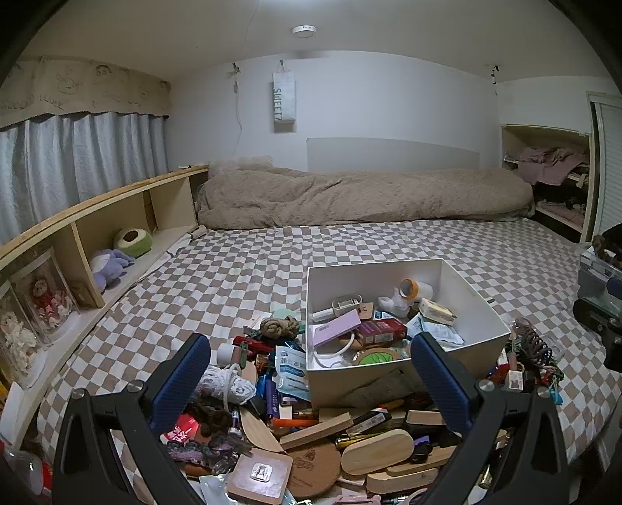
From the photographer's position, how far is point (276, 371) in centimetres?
35.5

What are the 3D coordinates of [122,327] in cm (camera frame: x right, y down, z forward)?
(-45.2, 14.8, 43.7)

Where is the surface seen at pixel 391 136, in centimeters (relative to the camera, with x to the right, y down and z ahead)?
(48.4, -76.2, 118.8)

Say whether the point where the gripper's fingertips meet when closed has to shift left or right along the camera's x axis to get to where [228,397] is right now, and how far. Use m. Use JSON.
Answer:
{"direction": "left", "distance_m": 0.110}

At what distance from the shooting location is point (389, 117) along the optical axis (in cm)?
113.6

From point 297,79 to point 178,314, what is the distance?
1311 millimetres

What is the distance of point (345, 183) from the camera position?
1137 mm

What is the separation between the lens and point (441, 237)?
88.2 centimetres

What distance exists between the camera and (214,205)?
1.05 metres

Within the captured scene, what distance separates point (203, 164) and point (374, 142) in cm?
98.4

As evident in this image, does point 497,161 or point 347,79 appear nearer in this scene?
point 347,79

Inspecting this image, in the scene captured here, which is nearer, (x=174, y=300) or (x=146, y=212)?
(x=174, y=300)

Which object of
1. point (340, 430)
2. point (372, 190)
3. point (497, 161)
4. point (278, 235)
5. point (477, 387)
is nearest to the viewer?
point (477, 387)

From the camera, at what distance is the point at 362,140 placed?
1203mm

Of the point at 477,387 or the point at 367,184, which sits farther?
the point at 367,184

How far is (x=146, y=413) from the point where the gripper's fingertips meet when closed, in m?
0.09

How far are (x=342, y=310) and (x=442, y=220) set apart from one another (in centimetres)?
88.6

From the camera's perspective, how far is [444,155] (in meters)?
1.21

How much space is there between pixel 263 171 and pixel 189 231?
1.513 feet

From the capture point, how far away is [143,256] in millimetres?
764

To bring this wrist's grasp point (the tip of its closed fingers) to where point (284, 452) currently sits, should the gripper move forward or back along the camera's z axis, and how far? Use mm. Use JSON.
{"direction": "forward", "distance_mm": 96}

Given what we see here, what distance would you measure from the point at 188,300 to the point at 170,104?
132.9 cm

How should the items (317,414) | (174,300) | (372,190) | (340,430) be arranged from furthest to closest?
(372,190)
(174,300)
(317,414)
(340,430)

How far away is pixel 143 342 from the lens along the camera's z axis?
40.8 centimetres

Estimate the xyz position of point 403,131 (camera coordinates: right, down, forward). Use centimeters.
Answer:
(56.1, -79.6, 117.1)

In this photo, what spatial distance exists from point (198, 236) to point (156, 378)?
100.2 cm

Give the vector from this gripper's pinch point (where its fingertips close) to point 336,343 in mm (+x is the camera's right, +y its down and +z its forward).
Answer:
(52, 108, 291)
